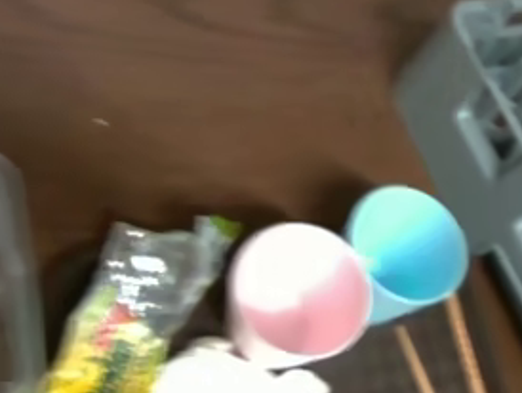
width of the small pink cup at <298, 275>: 77mm.
camera range to the small light-blue cup at <404, 229>: 405mm.
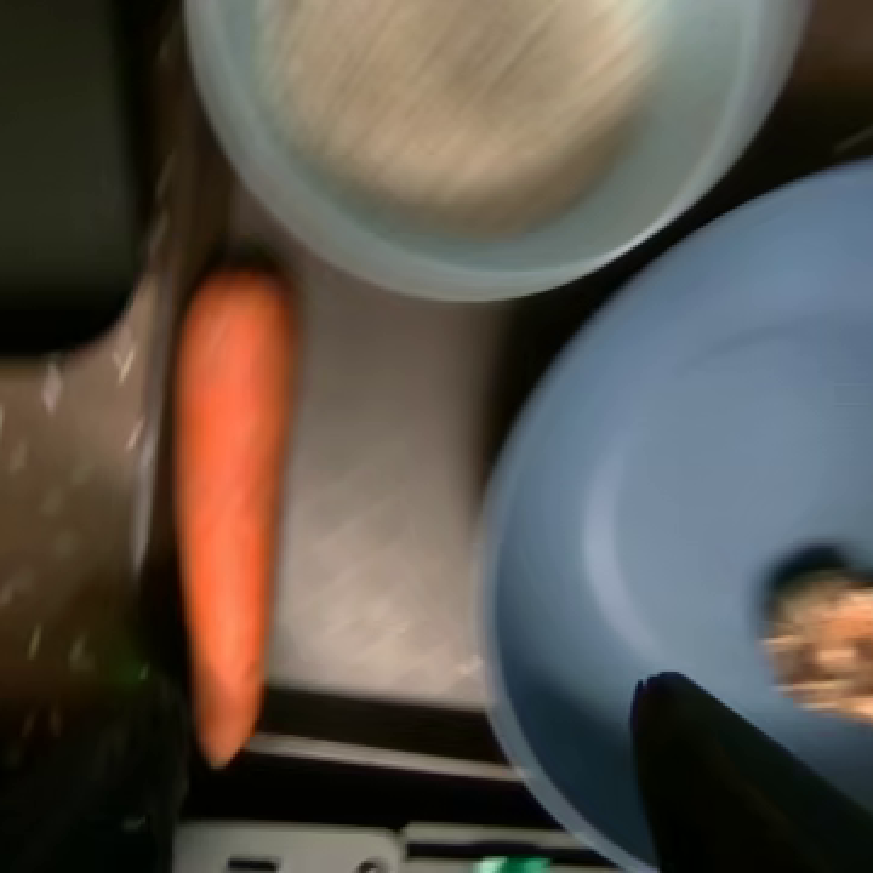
width of the carrot: 26mm.
camera range to the blue bowl at <871, 384>: 233mm.
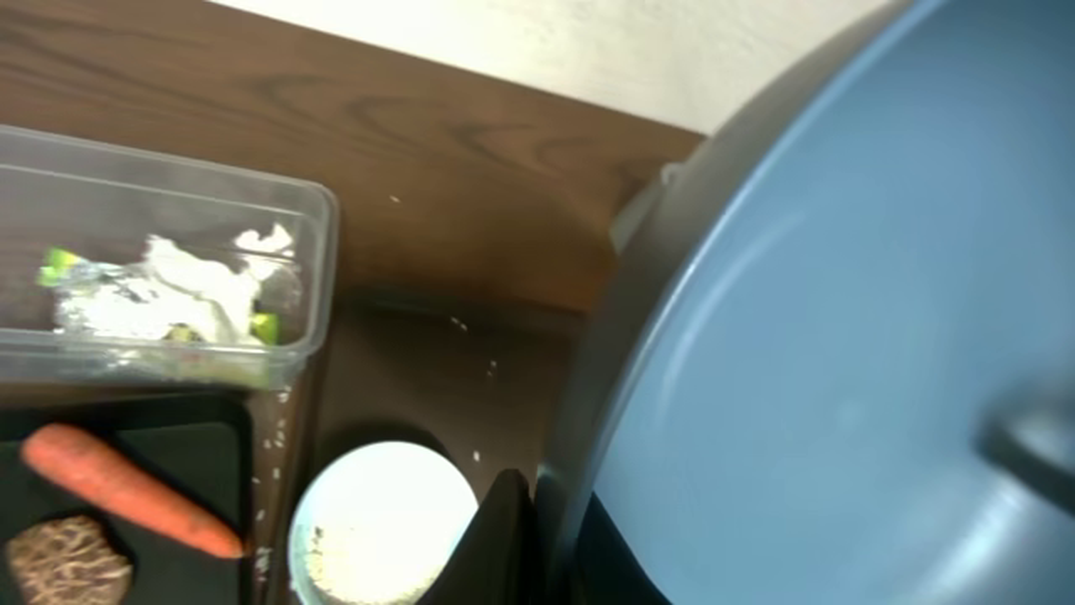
camera range to the black tray: 364mm.
